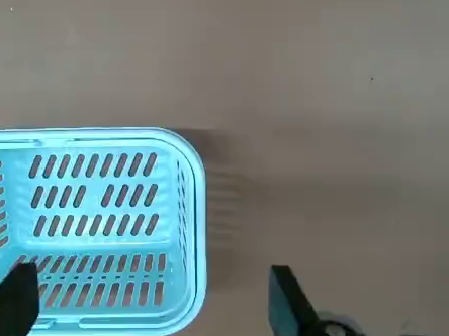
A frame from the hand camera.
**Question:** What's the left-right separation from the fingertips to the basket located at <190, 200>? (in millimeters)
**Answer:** 19 to the right

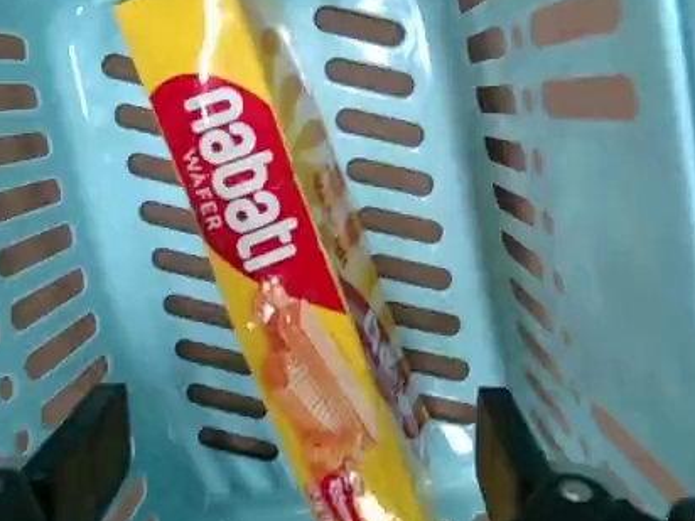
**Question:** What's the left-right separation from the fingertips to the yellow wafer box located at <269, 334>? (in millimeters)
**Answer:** 14 to the left

